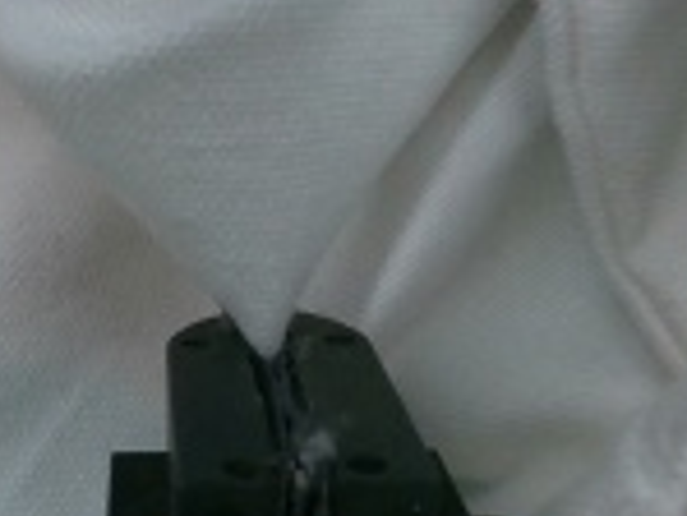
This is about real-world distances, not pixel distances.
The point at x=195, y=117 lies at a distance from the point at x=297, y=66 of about 0.5 inches.
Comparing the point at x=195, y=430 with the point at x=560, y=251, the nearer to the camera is the point at x=195, y=430.
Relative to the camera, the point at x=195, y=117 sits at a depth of 4.5 inches.
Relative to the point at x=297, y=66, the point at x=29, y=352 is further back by 1.0 inches.
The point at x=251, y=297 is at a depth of 4.6 inches.
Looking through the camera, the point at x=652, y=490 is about 4.0 inches away.
